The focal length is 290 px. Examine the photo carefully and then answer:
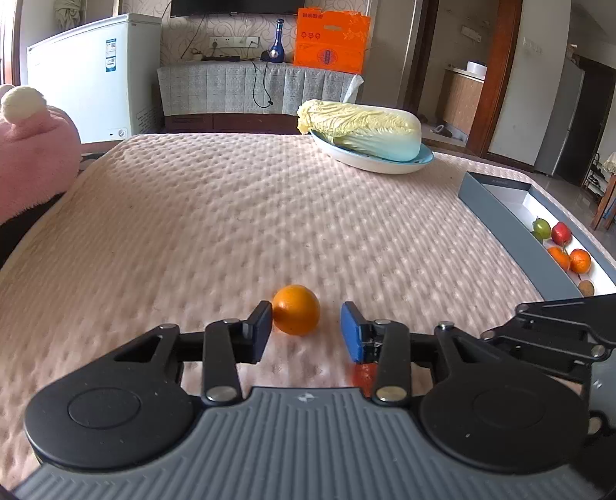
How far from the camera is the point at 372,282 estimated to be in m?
0.226

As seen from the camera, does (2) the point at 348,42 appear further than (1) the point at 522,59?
No

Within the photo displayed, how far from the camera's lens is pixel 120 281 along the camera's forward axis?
0.188 m

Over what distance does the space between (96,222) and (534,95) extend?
128.74 inches

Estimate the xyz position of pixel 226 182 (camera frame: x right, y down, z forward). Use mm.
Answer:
(-95, -69, 325)

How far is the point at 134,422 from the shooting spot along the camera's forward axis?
4.4cm

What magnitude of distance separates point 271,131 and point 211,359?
5.724ft

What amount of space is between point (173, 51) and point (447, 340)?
2.259m

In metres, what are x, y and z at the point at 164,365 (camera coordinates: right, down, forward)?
(-0.040, 0.034, 0.067)

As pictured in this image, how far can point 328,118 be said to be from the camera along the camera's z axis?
405 millimetres

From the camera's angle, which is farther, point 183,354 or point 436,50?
point 436,50

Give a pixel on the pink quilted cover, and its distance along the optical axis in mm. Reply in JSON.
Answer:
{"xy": [269, 215], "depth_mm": 282}

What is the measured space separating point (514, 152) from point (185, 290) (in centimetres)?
321.3

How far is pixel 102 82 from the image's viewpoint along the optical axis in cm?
109.9

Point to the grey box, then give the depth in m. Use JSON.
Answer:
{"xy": [500, 227], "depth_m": 0.295}

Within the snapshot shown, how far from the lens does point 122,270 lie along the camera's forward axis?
0.197 m

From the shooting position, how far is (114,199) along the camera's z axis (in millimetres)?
272

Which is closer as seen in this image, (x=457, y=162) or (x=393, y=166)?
(x=393, y=166)

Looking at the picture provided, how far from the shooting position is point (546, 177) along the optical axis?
251.7 cm
